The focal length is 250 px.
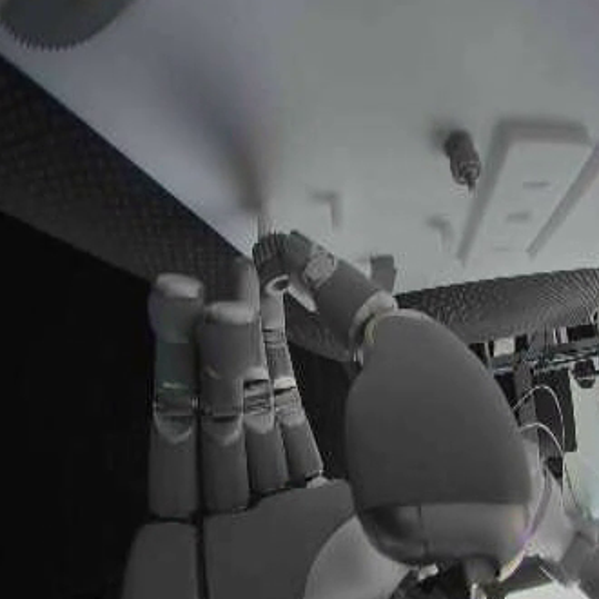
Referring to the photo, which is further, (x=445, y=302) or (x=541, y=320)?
(x=541, y=320)

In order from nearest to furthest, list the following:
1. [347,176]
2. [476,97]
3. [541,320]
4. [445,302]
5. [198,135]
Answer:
[476,97] < [198,135] < [347,176] < [445,302] < [541,320]

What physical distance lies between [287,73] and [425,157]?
0.067 metres

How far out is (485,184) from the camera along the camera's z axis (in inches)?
3.94

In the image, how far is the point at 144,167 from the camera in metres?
0.099

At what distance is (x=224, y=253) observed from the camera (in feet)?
0.575

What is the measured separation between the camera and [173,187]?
113 millimetres

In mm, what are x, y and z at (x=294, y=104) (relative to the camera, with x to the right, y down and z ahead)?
(-3, -60, 84)

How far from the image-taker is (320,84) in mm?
77

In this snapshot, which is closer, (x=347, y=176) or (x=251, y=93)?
(x=251, y=93)

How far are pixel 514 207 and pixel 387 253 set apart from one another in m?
0.091

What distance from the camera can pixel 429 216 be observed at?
0.134 metres

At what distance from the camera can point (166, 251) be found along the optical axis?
16.4cm

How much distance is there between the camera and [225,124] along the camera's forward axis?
0.089m

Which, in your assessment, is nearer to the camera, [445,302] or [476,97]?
[476,97]

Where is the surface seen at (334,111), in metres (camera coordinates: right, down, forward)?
(0.012, -0.059, 0.086)

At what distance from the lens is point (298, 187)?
0.121 metres

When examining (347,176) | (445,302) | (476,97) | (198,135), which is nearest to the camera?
(476,97)

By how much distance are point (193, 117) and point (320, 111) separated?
4.9cm

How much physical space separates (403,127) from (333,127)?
2.9 centimetres

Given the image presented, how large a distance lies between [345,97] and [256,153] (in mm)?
42

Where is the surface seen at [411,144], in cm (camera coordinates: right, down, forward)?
(4.7, -5.6, 9.4)

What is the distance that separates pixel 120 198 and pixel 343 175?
0.396 ft
